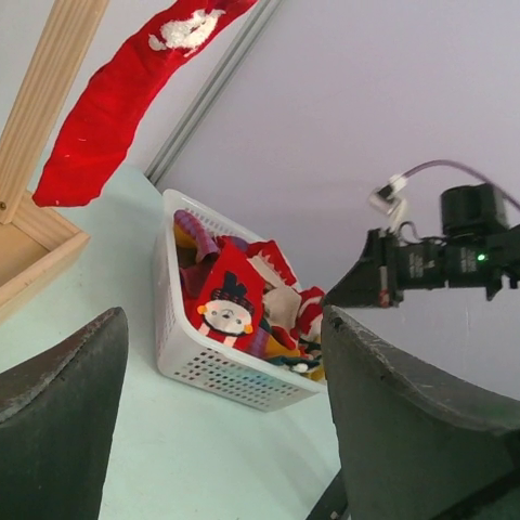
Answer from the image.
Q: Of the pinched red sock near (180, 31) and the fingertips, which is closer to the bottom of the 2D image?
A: the fingertips
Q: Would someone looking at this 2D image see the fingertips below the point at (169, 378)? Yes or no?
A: no
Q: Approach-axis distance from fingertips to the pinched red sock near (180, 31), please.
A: approximately 217 mm
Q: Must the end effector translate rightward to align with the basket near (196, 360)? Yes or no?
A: no
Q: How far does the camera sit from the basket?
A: approximately 540 mm
